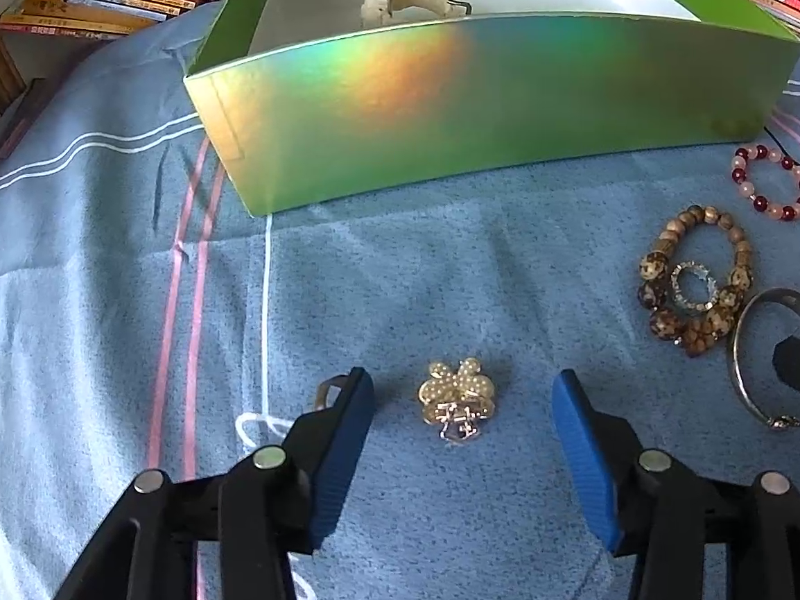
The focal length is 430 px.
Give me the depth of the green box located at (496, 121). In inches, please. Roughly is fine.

6

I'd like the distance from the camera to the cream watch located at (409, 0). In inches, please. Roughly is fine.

10

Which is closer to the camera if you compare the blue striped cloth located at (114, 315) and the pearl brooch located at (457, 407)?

pearl brooch

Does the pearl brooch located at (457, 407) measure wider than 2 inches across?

No.

